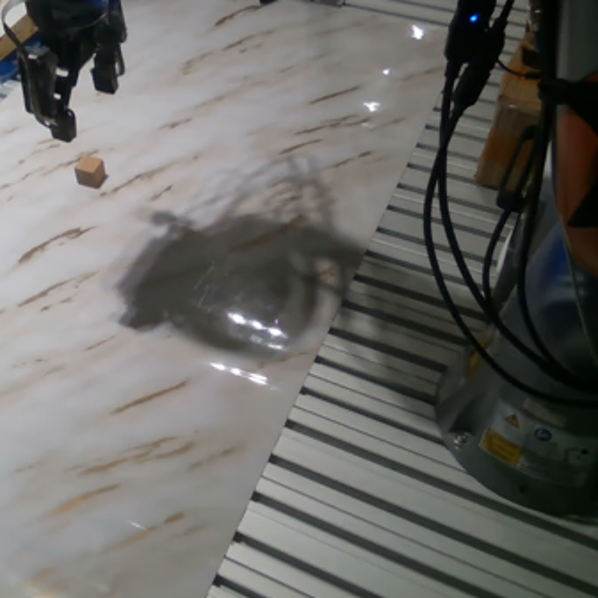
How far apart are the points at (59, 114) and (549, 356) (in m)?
0.492
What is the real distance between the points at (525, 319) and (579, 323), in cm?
4.1
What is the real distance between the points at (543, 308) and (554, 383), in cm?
6.2
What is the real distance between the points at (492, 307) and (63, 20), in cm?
45.9
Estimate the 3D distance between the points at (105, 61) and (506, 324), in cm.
46.9
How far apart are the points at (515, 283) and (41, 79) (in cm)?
45.6
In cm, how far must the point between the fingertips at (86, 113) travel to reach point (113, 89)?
4.4
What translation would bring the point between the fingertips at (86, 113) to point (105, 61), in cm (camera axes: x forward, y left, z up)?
-0.3, -2.1, 5.3
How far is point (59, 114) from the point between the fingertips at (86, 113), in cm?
6.2
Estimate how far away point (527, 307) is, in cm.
69.0
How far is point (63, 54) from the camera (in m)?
0.759
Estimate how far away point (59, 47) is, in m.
0.751
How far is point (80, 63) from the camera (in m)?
0.791
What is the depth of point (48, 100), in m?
0.759
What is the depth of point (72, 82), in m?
0.776
